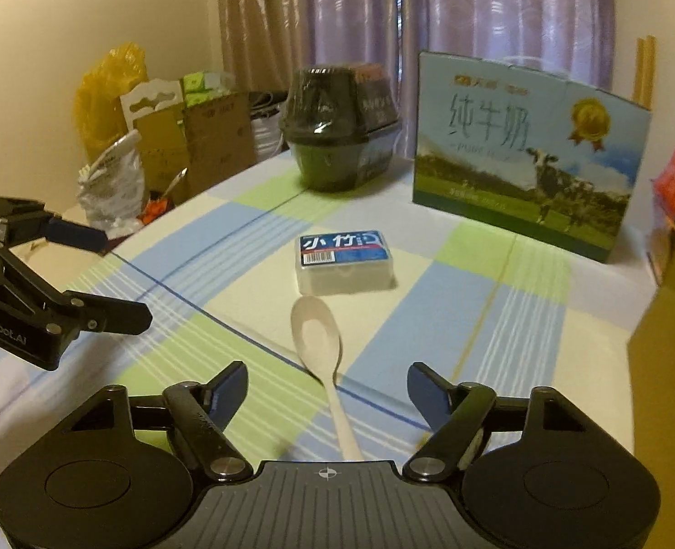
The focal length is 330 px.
what is distance of the pale cream plastic spoon near (x=324, y=358) to the camera
Give it in millimetres. Tell me briefly. 241 millimeters or so.
Work out how far the pale cream plastic spoon near (x=324, y=358) is from the blue label near (x=360, y=251). Give it in millimetres. Tell me briefly. Straight line: 106 millimeters.
Can you measure pixel (x=217, y=44) to pixel (x=179, y=90) in millimetres? Tell me briefly. 527 millimeters
Camera-to-pixel (x=93, y=327) range in millimetres? Tell me briefly. About 133 millimeters from the camera.
What's the additional depth of pixel (x=179, y=90) compared with pixel (x=119, y=262) in millimetres? Tell me briefly. 902 millimeters behind.
What distance is pixel (x=413, y=104) from the camera at in millimetres? Tell me briefly. Its depth is about 1222 millimeters.
depth from camera for the blue label near (x=360, y=251)
Give it in millimetres. Tell me briefly. Somewhere near 303 millimeters.
